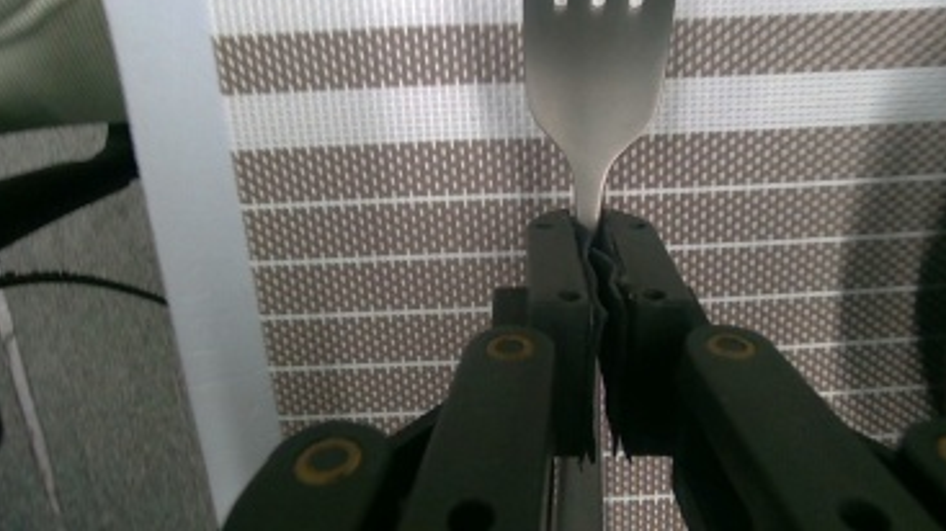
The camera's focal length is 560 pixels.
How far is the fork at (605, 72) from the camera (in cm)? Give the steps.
Real size ≈ 2.1 cm
Edge pixels: (527, 72), (661, 72)
Apparent size = 661 - 527 = 134 px
Distance from the camera = focal length · real size / apparent size = 560 · 2.1 / 134 = 8.8 cm
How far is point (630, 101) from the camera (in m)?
0.089
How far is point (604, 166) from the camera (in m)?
0.092
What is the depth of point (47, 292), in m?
0.780
